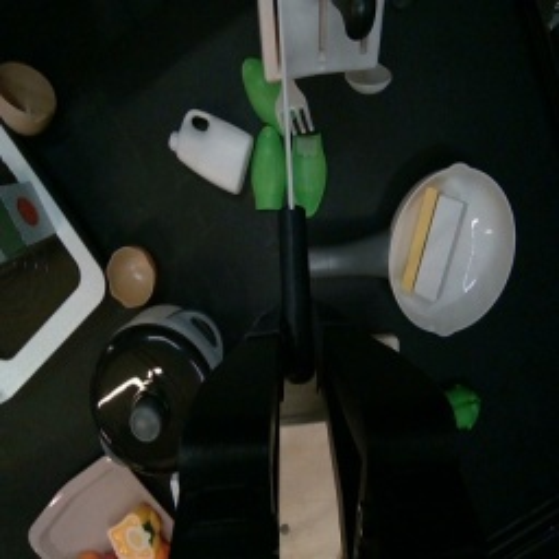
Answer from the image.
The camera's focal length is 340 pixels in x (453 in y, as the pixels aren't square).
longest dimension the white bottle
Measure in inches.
2.5 inches

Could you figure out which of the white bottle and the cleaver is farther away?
the white bottle

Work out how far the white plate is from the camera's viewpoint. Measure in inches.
12.1 inches

